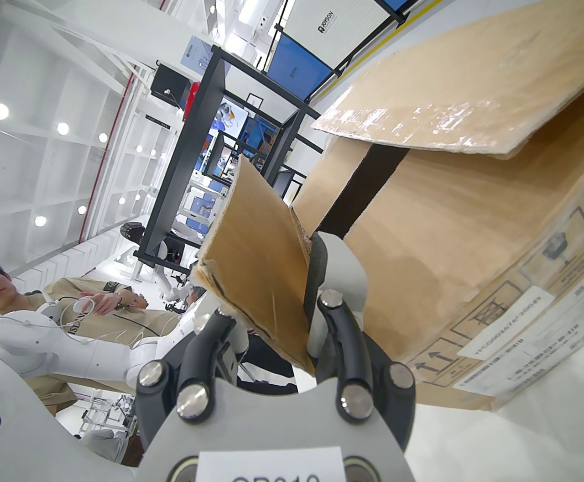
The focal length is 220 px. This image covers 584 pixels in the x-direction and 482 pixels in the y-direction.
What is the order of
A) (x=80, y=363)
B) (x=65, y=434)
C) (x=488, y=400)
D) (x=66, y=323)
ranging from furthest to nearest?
(x=66, y=323), (x=80, y=363), (x=65, y=434), (x=488, y=400)

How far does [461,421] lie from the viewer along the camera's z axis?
19.8 cm

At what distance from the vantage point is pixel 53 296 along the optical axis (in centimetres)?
76.4

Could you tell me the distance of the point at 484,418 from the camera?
0.601 ft

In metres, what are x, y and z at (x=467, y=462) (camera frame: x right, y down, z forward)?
(0.163, 0.192, 0.180)

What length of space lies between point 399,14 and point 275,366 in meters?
3.08

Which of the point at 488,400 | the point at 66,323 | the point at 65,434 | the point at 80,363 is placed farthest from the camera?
the point at 66,323

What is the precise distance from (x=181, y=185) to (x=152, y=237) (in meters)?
0.27

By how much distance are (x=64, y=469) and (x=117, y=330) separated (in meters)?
0.55

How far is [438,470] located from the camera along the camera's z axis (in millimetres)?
198

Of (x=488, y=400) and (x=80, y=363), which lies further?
(x=80, y=363)

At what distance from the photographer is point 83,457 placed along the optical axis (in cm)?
35.5

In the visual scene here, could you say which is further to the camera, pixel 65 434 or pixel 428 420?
pixel 65 434

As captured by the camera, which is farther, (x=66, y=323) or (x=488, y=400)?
(x=66, y=323)

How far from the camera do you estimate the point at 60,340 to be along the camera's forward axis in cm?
46.8

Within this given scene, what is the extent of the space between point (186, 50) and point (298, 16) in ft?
5.94

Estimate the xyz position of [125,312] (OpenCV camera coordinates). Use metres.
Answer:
(-0.624, 0.261, 0.850)

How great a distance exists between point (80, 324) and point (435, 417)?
3.429 ft

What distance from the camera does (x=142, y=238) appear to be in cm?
81.4

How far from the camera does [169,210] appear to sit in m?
0.93

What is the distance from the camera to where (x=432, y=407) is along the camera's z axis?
0.23m

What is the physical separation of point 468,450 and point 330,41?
11.762ft

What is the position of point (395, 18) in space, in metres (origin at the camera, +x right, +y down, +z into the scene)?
(1.052, -2.181, 1.893)
